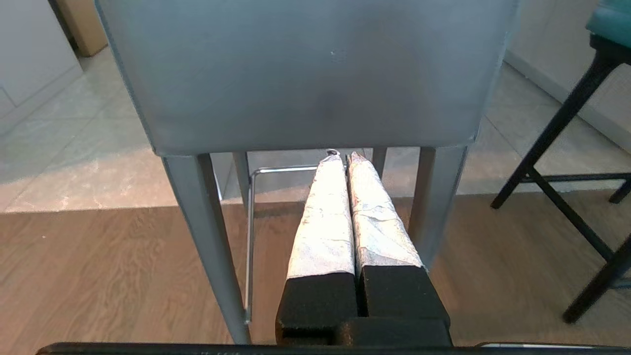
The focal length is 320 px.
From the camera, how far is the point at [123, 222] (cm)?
100.2 cm

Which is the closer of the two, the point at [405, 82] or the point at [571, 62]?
the point at [405, 82]

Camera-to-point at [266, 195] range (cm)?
108.1 cm

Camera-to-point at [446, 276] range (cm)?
86.0 cm

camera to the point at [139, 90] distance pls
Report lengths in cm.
31.2 cm

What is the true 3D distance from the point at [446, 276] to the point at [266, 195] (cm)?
60.3 cm

